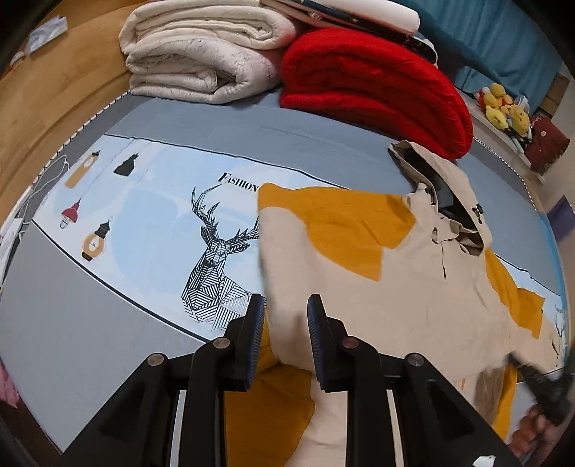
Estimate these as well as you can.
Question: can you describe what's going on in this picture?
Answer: a beige and mustard yellow piece of clothing is spread out on a bed, with dark gripper fingers reaching in from the bottom. folded blankets and a red bundle sit along the far side, and there are some yellow soft toys at the right. a blurry hand shows at the lower right edge.

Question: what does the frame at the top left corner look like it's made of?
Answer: it looks like it's made of wood.

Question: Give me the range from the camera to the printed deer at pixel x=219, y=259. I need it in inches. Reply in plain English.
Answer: Roughly 11.7 inches.

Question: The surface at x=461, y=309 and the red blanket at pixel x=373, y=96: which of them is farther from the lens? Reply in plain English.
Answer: I think the red blanket at pixel x=373, y=96.

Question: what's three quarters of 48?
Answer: it's 36

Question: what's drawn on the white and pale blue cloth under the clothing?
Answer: there's a stag's head with big antlers drawn in dark lines, plus some little hanging ornaments.

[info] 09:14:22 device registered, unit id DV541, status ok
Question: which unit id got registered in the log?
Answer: the unit id is DV541.

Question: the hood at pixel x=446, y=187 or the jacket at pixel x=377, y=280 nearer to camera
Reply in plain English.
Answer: It looks like the jacket is nearer.

